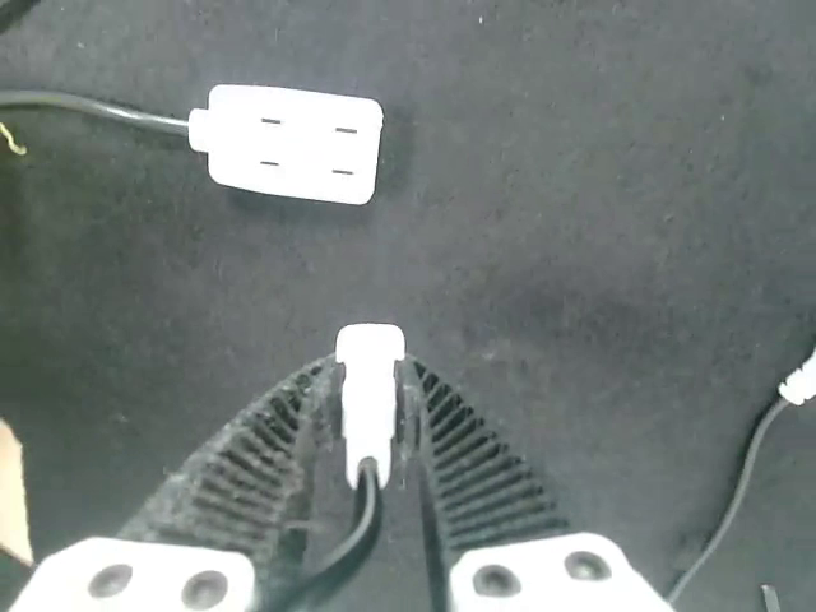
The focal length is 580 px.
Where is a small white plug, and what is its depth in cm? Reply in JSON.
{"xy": [370, 347], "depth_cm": 12.7}
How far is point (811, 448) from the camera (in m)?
0.219
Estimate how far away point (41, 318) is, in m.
0.207
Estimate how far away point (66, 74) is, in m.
0.180
